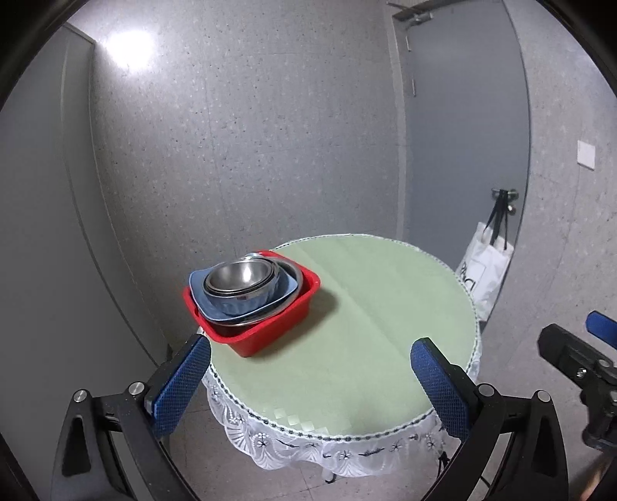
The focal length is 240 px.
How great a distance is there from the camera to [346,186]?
1.397 m

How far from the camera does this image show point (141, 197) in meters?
1.058

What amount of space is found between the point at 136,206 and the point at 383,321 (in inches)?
52.28

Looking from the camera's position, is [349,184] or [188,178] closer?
[188,178]

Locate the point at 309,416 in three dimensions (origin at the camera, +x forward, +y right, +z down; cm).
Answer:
(26.2, 0.1, 19.8)

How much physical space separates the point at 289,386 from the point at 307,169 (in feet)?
3.895

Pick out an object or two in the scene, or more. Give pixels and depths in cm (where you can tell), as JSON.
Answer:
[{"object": "round table", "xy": [377, 332], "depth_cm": 37.3}, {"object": "grey door", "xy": [462, 154], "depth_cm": 97.9}, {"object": "white lace skirt", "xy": [308, 443]}, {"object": "red plastic basin", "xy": [269, 332], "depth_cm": 36.0}, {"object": "blue squarish plate", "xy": [200, 283]}, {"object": "white tote bag", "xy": [484, 270], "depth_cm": 82.7}]

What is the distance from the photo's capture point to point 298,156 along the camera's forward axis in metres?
1.232

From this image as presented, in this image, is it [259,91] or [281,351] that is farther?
[259,91]

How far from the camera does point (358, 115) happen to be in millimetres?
1213

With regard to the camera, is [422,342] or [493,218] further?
[493,218]

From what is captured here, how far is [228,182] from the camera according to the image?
118.3 centimetres

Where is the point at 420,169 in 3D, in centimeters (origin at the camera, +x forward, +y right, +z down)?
(135.2, 71.7, -57.6)

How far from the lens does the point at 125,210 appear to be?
3.444 ft

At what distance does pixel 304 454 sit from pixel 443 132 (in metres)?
1.462

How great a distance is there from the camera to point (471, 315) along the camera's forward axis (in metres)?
0.361

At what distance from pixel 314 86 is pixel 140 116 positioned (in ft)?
3.073

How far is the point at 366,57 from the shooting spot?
104.2cm
